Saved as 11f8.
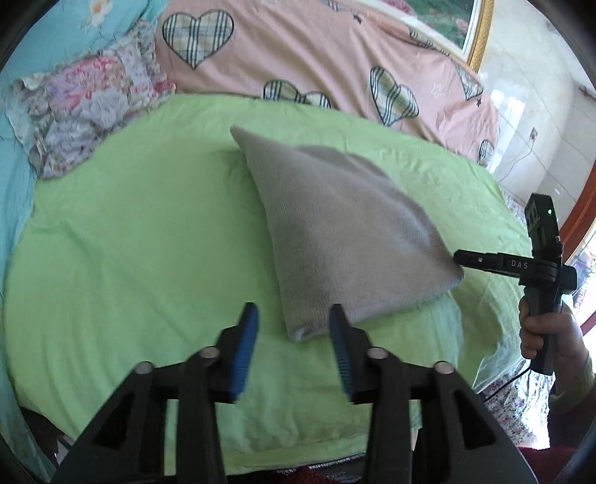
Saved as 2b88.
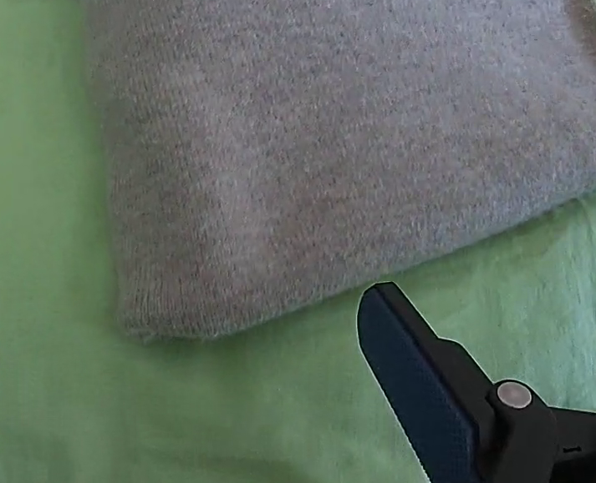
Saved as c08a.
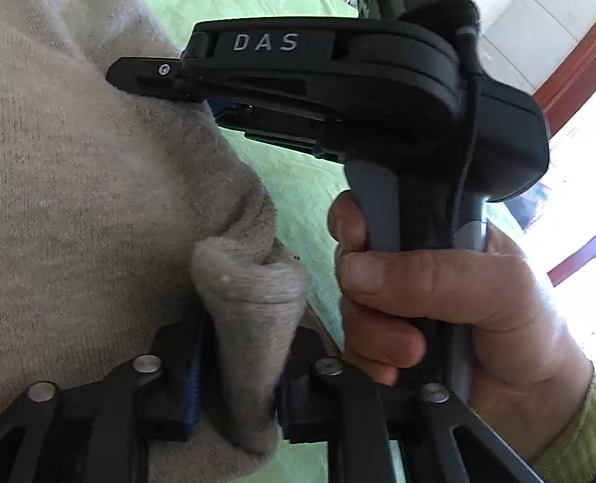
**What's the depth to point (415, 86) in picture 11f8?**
52.3 cm

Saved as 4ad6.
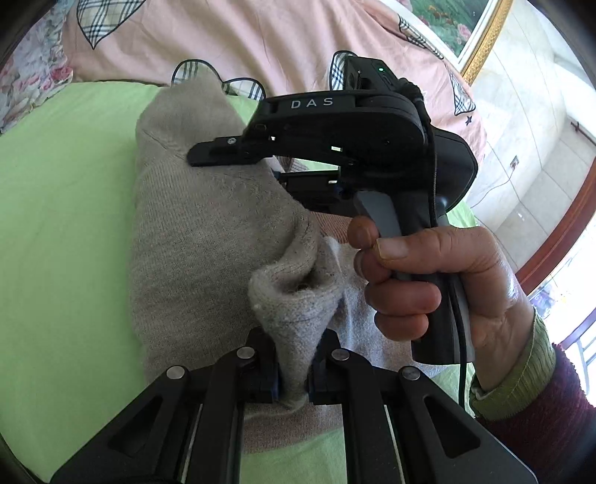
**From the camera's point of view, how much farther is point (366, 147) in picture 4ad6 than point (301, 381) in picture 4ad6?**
2.7 cm

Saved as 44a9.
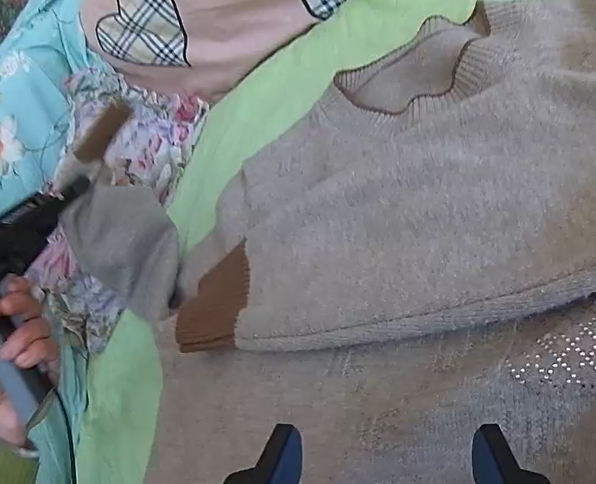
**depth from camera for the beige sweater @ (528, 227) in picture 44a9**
16.4 cm

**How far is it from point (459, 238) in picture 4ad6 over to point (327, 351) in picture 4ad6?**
8.1 cm

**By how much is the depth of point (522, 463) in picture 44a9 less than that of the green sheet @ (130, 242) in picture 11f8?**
7.5 cm

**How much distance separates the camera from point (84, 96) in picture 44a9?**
67.8 cm

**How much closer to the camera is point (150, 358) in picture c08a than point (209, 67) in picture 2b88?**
6.5 cm

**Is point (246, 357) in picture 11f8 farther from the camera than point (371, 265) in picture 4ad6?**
no

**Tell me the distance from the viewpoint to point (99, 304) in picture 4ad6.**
10.5 cm

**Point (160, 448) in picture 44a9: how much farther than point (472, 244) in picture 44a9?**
12.7 cm

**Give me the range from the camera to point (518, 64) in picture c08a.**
140.4 cm

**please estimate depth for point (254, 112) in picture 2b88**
14.9 cm

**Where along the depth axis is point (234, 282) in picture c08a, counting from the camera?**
8.4 cm

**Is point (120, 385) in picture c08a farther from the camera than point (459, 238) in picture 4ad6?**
no

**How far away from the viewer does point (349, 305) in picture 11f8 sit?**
16.8 cm

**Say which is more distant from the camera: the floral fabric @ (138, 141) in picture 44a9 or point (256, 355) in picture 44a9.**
the floral fabric @ (138, 141) in picture 44a9

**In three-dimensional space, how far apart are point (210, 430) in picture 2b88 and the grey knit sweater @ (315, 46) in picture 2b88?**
12.3 cm

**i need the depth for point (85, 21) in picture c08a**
13.2 cm

